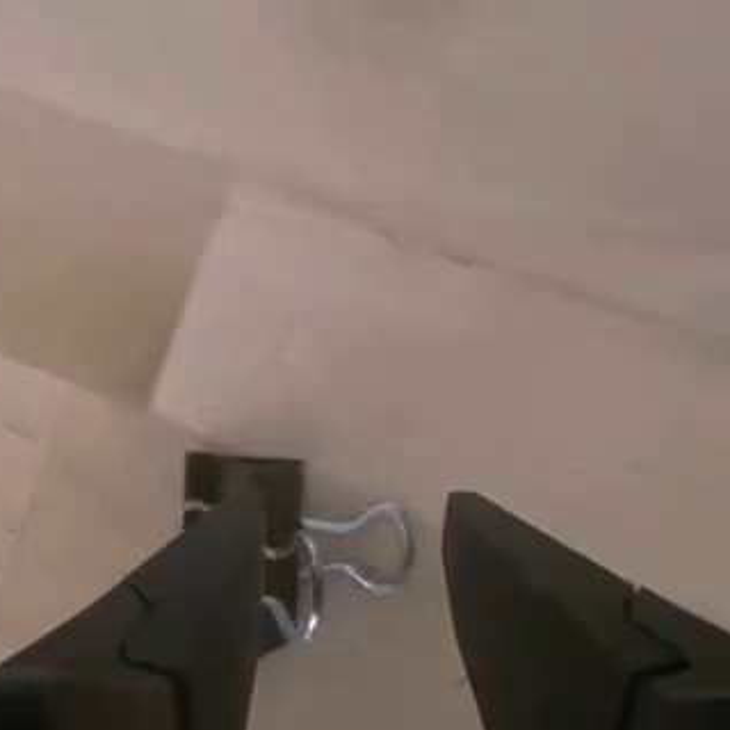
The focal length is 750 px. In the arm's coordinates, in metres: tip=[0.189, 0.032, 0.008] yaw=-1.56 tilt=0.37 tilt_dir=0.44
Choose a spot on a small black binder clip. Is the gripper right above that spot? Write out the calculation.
Small black binder clip: pixel (293, 530)
Where the gripper would land: (374, 511)
Error right in the picture ≈ -0.015 m
Error up in the picture ≈ -0.004 m
Picture right, in the arm's axes = (cos(yaw), sin(yaw)) = (cos(-1.56), sin(-1.56)) = (0.011, -1.000)
Picture up, in the arm's axes = (-sin(yaw), cos(yaw)) = (1.000, 0.011)
Move = error right · picture right + error up · picture up = -0.015 · (0.011, -1.000) + (-0.004) · (1.000, 0.011) = (-0.004, 0.015) m
Goal = tip + move = (0.189, 0.032) + (-0.004, 0.015) = (0.185, 0.047) m
Length of the move = √((-0.004)² + 0.015²) = 0.016 m
Lined up (within 0.02 m)? 0.016 < 0.02, so yes
